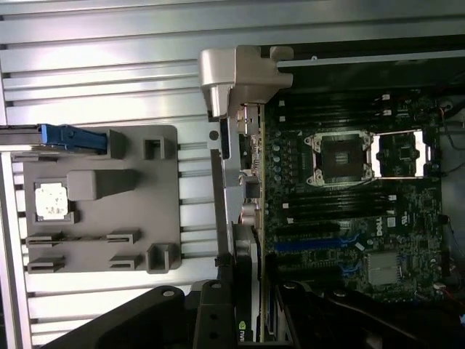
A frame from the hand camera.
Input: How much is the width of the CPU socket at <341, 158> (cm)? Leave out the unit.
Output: 8.0
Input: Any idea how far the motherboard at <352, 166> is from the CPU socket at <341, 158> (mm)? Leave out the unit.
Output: 20
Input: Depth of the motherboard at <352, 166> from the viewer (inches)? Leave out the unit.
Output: 15.6
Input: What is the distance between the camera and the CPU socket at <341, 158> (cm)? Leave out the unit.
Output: 39.6
